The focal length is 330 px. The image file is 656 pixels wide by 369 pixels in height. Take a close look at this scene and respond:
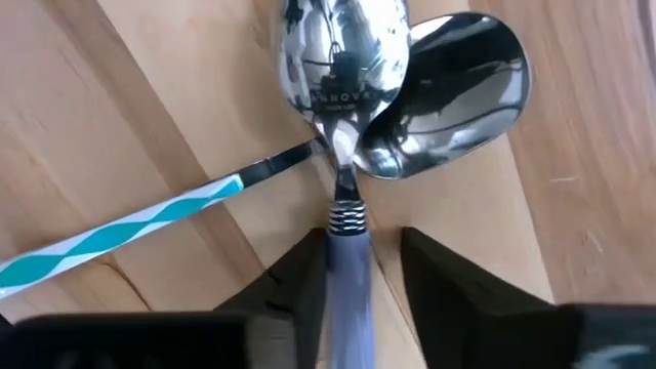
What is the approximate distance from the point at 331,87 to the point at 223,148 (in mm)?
39

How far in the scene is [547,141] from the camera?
96 millimetres

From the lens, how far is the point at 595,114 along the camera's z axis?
94mm

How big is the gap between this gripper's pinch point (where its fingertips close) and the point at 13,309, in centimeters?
12.0

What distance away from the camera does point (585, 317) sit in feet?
0.12

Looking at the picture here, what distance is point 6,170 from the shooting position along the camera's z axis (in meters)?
0.09

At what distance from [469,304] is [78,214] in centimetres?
11.0

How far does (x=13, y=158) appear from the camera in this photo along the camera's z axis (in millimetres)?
93

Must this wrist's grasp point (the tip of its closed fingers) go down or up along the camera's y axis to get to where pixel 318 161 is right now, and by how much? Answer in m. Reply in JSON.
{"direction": "up", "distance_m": 0.026}

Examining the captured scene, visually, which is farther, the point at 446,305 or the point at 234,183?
the point at 234,183

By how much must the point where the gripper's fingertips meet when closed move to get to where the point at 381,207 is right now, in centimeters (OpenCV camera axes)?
(0.4, -1.2, -0.7)

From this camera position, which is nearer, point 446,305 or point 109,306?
point 446,305

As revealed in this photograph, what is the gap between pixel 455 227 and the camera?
0.344 ft

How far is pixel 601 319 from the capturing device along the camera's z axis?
0.115 ft

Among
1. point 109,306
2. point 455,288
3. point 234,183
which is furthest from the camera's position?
point 109,306

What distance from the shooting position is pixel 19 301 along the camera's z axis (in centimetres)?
11.0

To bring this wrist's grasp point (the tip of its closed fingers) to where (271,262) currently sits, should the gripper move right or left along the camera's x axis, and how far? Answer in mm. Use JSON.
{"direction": "left", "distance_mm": 31}

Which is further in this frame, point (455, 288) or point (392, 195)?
point (392, 195)

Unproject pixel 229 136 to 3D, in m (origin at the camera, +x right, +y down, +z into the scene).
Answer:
(-0.029, -0.014, 0.093)

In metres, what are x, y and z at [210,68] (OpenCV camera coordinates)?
(-0.032, -0.031, 0.087)

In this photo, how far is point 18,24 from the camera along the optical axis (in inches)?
3.21

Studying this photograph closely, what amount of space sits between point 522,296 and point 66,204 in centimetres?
12.2

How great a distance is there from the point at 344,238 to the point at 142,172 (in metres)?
0.06

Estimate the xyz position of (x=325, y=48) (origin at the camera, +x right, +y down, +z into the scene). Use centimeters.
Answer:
(-0.2, -2.8, 6.9)

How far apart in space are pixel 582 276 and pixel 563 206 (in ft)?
0.10

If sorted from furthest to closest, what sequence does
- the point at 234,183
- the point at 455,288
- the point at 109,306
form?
the point at 109,306, the point at 234,183, the point at 455,288

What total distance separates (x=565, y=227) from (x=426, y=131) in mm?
61
